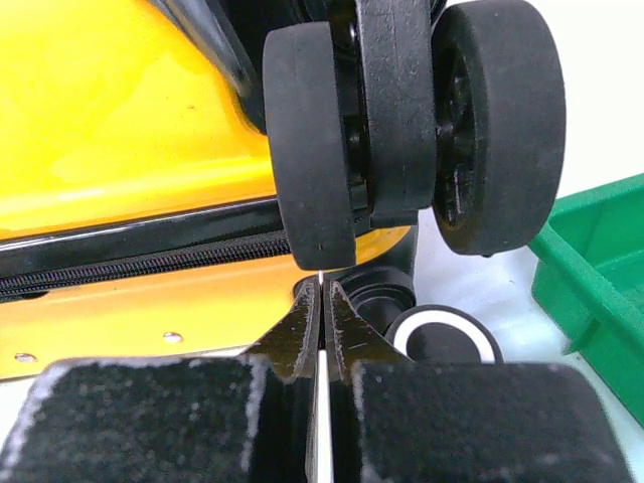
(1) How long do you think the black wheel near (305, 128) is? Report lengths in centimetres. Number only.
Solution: 4.9
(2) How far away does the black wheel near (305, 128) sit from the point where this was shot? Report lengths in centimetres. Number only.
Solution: 7.5
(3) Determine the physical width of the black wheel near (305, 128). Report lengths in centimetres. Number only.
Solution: 1.4
